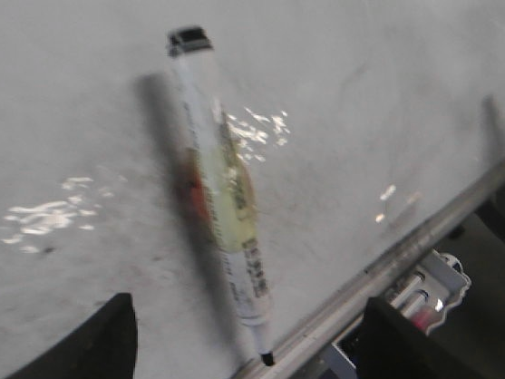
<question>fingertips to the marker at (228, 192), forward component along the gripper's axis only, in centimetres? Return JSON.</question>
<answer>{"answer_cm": 5.6}</answer>
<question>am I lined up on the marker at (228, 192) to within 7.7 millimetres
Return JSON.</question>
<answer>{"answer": false}</answer>
